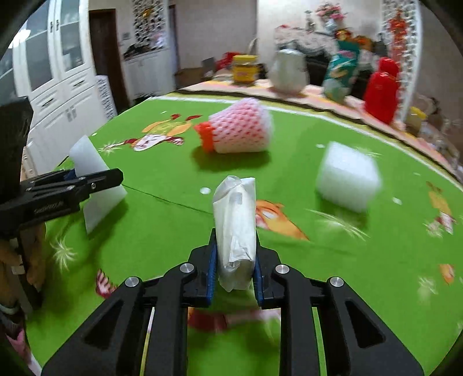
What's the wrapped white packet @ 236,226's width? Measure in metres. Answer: 0.023 m
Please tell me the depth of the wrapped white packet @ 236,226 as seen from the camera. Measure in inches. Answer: 3.6 in
